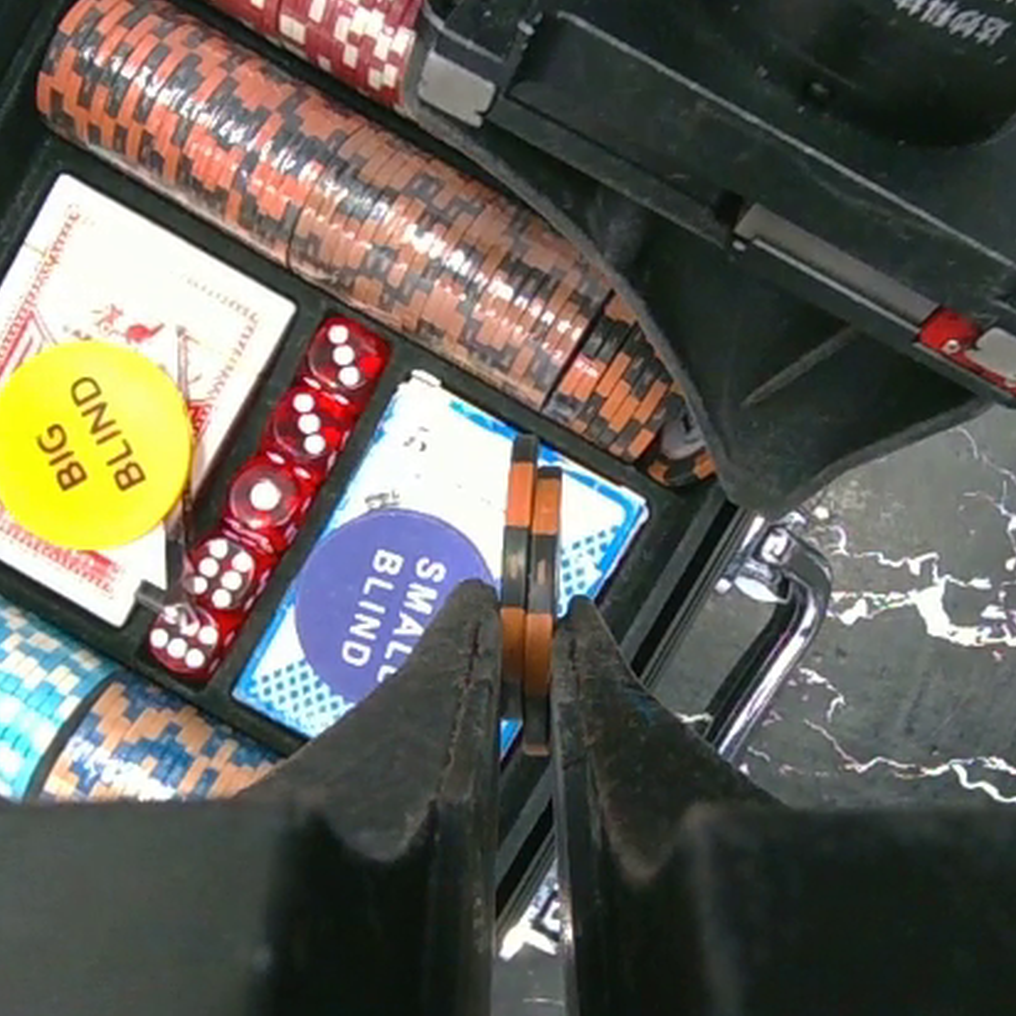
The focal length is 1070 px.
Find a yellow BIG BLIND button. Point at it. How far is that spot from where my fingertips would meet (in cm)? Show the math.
Where the fingertips would meet: pixel (526, 608), depth ≈ 14.9 cm
Yellow BIG BLIND button: pixel (90, 445), depth ≈ 24.6 cm
Ahead = object depth − fingertip depth = 24.6 − 14.9 = 9.7 cm
Right of the fingertips ≈ -10.2 cm
Down from the fingertips ≈ -2.6 cm
Straight-line distance = √(ahead² + right² + down²) = √(9.7² + (-10.2)² + (-2.6)²) = 14.3 cm
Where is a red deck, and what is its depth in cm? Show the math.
Pixel: (112, 299)
Edge pixels: (11, 569), (185, 242)
Apparent span = √((185 − 11)² + (569 − 242)²) = 370 px
Real span ≈ 9.0 cm
Depth = focal length × real span / apparent span = 1070 × 9.0 / 370 = 26.0 cm
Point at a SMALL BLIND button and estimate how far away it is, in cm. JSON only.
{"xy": [385, 600], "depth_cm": 24.6}
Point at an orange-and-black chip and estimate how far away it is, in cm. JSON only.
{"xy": [526, 543], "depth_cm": 13.3}
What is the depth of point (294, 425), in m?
0.26
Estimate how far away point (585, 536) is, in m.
0.26
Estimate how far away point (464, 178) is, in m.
0.24
